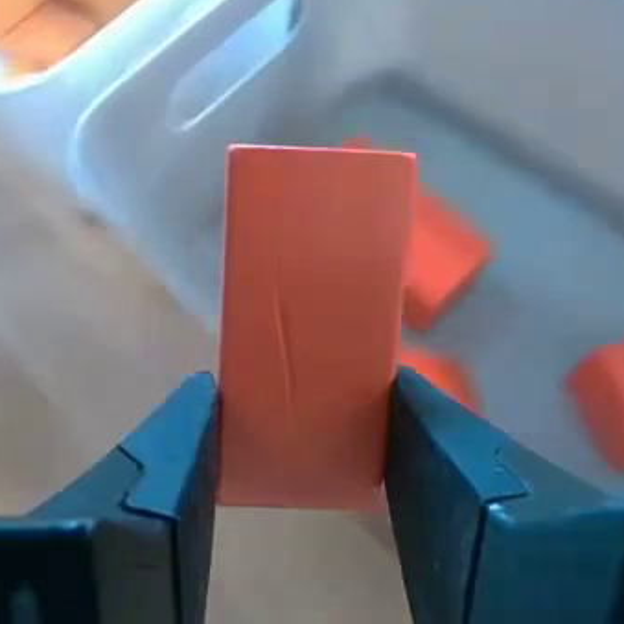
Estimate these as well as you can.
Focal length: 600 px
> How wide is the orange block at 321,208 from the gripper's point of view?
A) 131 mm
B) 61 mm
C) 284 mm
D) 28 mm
D) 28 mm
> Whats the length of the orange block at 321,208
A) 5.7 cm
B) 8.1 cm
A) 5.7 cm
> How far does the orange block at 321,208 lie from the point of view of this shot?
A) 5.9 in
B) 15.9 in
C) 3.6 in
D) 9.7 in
C) 3.6 in
